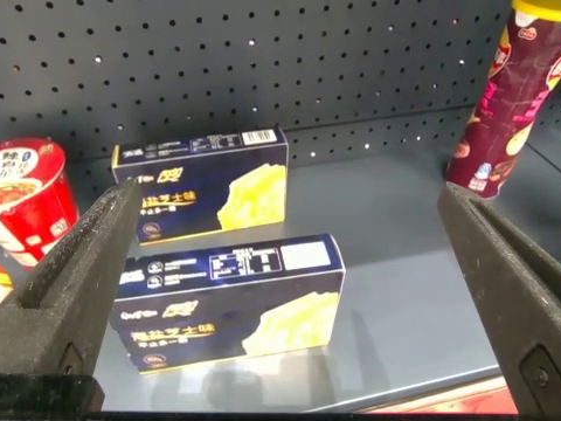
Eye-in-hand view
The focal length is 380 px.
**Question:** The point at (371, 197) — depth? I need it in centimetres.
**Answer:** About 46.6 cm

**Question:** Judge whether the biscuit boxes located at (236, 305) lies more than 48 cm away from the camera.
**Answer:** Nope

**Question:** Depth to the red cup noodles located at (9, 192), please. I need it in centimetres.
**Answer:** About 29.7 cm

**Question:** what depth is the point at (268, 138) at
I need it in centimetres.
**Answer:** About 36.7 cm

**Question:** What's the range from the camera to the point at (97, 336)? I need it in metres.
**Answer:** About 0.085 m

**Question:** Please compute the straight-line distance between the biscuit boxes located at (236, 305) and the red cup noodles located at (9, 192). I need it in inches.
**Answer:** About 8.1 in

